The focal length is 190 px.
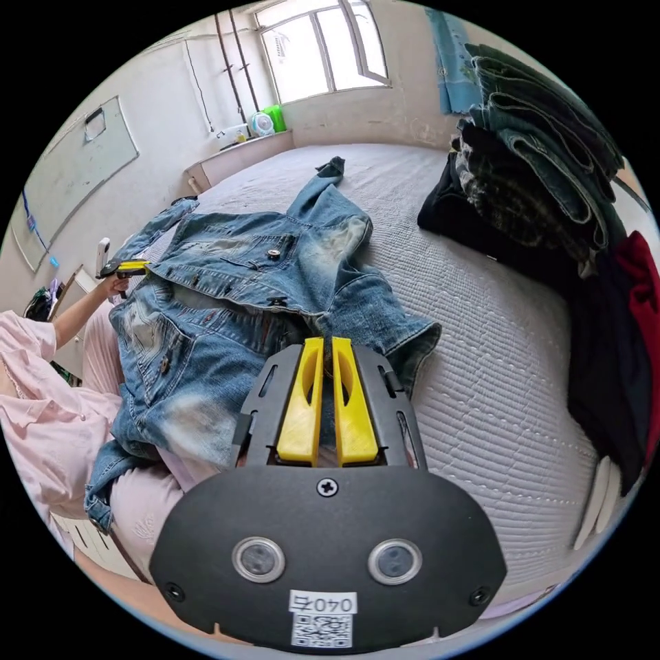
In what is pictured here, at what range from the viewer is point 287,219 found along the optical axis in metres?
0.365

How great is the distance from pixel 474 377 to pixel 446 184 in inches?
14.17

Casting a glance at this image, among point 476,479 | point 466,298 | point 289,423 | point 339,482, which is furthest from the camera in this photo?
point 466,298

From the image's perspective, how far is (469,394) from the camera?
15.7 cm

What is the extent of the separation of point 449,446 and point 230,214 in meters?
0.656

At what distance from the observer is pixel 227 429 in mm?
151

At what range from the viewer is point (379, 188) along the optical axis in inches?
17.97

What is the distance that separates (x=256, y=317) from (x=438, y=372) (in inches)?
8.07

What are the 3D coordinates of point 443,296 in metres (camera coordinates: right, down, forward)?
(0.144, -0.054, 0.224)

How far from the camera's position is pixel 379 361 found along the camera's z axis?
9.7 cm

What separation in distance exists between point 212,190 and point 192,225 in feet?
2.890

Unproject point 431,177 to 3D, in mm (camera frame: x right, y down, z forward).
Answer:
(361, -585, 500)

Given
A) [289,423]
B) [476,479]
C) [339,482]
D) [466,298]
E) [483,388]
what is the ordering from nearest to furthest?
[339,482] → [289,423] → [476,479] → [483,388] → [466,298]

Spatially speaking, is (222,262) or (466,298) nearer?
(466,298)

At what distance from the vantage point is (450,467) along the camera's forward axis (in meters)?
0.127

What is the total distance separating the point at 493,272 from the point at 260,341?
0.356m

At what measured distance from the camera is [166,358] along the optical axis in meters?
0.195

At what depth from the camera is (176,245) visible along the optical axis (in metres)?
0.434

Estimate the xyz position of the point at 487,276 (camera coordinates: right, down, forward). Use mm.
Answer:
(241, -95, 233)

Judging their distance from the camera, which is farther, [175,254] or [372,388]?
[175,254]

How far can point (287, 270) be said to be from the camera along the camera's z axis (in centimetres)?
28.4

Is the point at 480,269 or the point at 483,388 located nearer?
the point at 483,388

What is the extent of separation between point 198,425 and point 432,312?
0.932ft
